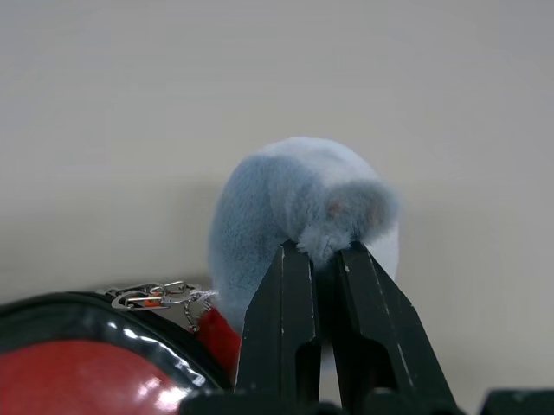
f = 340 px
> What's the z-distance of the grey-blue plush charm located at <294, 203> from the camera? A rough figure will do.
9 centimetres
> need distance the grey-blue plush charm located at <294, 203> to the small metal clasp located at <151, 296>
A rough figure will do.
12 centimetres
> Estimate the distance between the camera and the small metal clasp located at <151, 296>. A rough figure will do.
18 centimetres
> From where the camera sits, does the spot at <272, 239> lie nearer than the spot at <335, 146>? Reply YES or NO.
YES
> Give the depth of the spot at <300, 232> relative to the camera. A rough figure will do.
9 centimetres
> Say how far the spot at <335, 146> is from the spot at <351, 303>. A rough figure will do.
7 centimetres
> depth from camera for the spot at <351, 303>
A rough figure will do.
7 centimetres
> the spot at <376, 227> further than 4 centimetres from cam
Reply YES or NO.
YES
